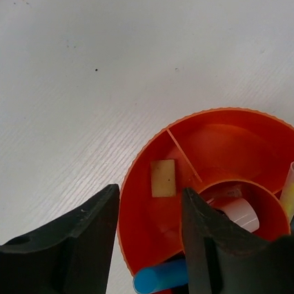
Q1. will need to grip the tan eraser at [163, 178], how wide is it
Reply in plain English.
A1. The real width of the tan eraser at [163, 178] is roughly 2.1 cm.

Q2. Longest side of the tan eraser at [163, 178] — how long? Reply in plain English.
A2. From one end to the other, the tan eraser at [163, 178] is roughly 3.2 cm.

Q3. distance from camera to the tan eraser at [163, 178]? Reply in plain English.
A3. The camera sees the tan eraser at [163, 178] at a depth of 23.6 cm.

